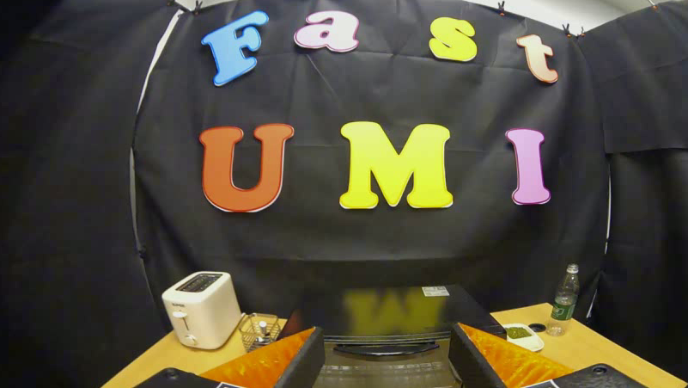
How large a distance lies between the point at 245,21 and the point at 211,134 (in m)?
0.554

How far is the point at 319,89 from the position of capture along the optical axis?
832 mm

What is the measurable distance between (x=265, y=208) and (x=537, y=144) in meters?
0.940

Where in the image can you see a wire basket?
[260, 329]

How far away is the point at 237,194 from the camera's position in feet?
2.672

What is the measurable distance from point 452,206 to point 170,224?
0.938 m

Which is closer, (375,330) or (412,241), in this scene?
(375,330)

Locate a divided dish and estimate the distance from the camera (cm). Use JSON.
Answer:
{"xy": [522, 336], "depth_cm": 45.1}

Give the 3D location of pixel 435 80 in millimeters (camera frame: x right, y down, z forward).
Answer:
(297, -453, 839)

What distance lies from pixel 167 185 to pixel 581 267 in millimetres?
1507

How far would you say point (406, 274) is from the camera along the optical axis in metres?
0.801

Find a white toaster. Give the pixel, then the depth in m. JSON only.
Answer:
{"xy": [200, 309], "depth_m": 0.486}

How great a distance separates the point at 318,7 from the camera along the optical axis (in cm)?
83.7

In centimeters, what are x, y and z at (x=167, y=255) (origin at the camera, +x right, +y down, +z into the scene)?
(-63.8, 22.7, 80.3)

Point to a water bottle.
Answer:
[563,300]

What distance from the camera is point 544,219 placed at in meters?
0.757

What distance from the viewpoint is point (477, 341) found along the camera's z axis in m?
0.105

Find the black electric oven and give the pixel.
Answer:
(384,378)

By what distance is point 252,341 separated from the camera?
0.506 m

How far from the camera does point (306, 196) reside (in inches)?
32.08

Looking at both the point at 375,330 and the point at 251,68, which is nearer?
the point at 375,330
